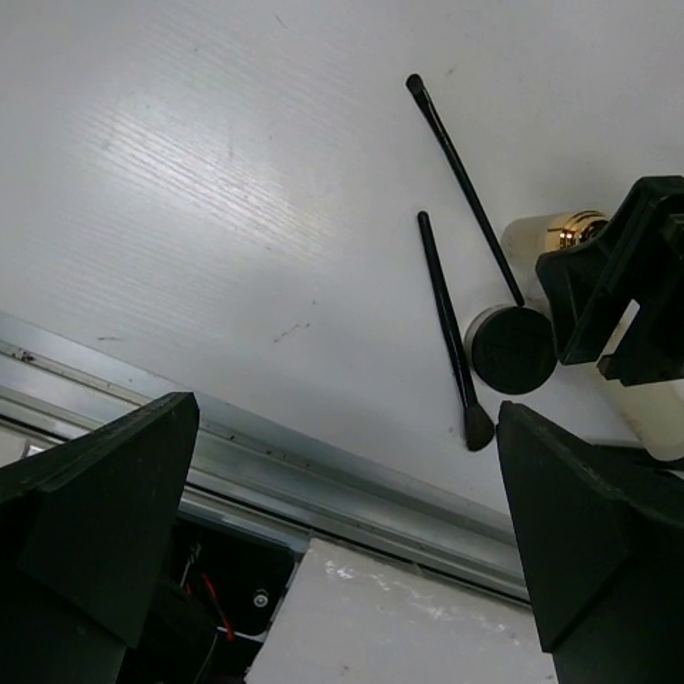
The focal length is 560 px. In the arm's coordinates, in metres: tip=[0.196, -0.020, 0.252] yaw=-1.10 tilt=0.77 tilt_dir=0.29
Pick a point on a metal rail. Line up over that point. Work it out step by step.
Metal rail: pixel (338, 476)
Spot straight below the gripper: (296, 326)
Offset right in the picture ≈ 0.032 m
Offset up in the picture ≈ -0.116 m
Picture right, in the arm's axes = (cos(yaw), sin(yaw)) = (cos(-1.10), sin(-1.10)) = (0.454, -0.891)
Picture up, in the arm's axes = (-sin(yaw), cos(yaw)) = (0.891, 0.454)
Move = offset right · picture right + offset up · picture up = 0.032 · (0.454, -0.891) + (-0.116) · (0.891, 0.454) = (-0.089, -0.081) m
Goal = tip + move = (0.196, -0.020) + (-0.089, -0.081) = (0.107, -0.101) m
Distance to move = √((-0.089)² + (-0.081)²) = 0.120 m
Already lined up (within 0.02 m)? 0.120 ≥ 0.02, so no
